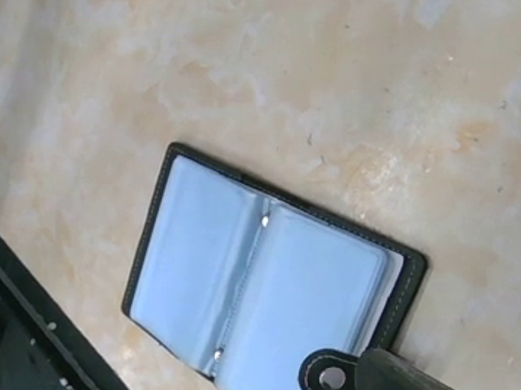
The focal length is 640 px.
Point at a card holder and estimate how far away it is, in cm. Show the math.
Position in the image: (268, 283)
Edges: (217, 385), (302, 200)
Size in pixels = √((302 − 217)² + (385 − 200)²) = 204 px
Physical size ≈ 10.0 cm
Distance from the camera = focal length × physical size / size in pixels = 640 × 10.0 / 204 = 31.4 cm
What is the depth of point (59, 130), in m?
0.430
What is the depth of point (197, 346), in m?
0.328
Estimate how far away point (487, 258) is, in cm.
23.3
